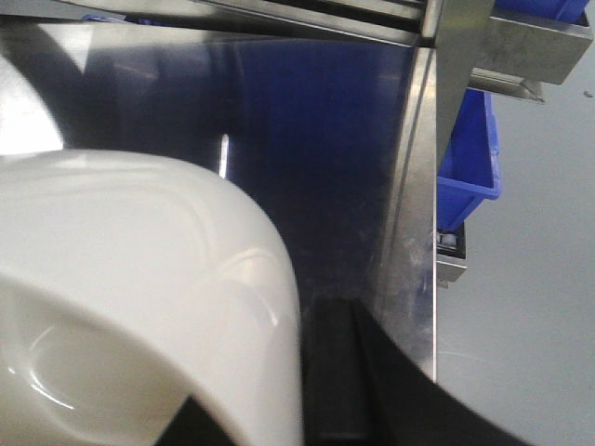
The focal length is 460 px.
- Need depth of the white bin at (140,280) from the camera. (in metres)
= 0.079
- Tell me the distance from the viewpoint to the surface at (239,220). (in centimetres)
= 11.3
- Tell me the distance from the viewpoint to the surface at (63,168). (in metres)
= 0.105
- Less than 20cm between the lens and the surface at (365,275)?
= no
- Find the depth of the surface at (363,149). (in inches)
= 16.1
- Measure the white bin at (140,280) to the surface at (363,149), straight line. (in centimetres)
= 34.6
